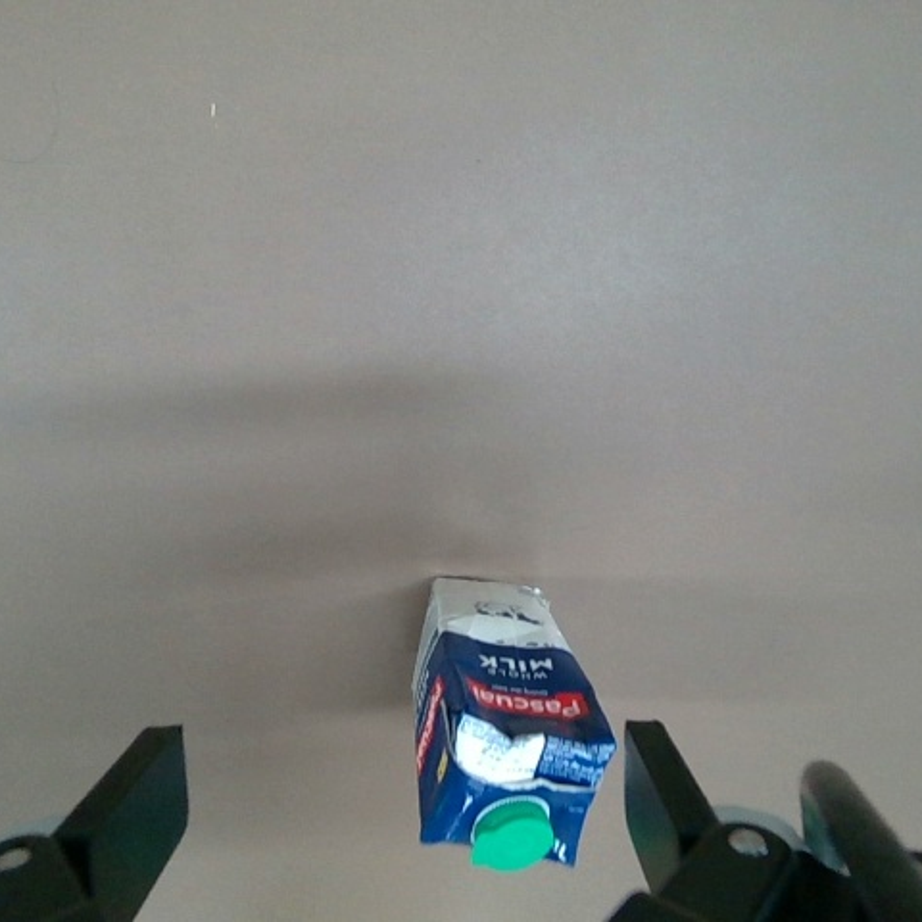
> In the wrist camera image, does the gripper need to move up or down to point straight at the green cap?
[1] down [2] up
1
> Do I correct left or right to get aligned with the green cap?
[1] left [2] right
2
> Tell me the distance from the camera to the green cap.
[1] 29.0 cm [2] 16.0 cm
1
